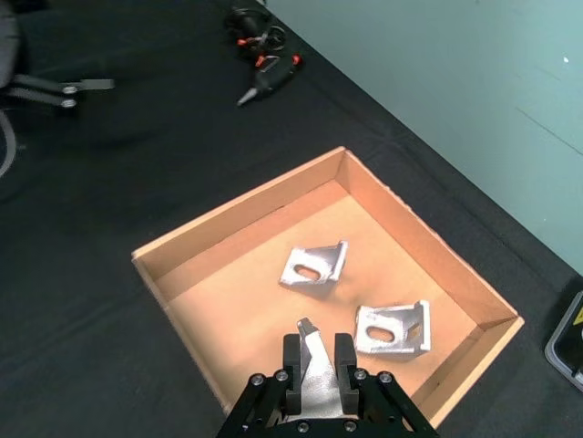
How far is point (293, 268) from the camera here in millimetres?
289

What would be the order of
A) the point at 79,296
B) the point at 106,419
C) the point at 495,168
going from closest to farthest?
the point at 106,419 < the point at 79,296 < the point at 495,168

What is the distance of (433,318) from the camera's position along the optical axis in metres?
0.291

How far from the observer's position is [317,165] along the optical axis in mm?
316

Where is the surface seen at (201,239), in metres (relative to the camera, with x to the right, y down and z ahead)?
(-0.069, 0.015, 0.278)

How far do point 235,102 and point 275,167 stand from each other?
100 mm

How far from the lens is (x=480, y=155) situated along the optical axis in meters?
0.651

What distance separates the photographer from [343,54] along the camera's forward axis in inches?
31.60

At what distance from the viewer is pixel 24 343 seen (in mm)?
235

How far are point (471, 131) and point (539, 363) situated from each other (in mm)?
469

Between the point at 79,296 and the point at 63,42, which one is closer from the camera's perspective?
the point at 79,296

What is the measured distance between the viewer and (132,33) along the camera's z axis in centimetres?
43.3

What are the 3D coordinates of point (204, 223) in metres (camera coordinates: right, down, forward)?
(-0.064, 0.002, 0.266)

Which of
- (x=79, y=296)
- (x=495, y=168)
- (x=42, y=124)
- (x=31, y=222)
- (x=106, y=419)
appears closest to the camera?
(x=106, y=419)

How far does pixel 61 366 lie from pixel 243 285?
5.15 inches

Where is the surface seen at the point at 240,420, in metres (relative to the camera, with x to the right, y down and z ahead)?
(-0.016, 0.064, 0.114)

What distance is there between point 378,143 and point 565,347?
24.6cm

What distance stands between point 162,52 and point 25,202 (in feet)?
0.771

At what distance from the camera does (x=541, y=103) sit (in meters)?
0.533

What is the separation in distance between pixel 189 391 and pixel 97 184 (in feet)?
0.633

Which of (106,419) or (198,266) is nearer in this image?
(106,419)

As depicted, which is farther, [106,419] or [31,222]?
[31,222]

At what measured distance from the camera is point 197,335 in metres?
0.255
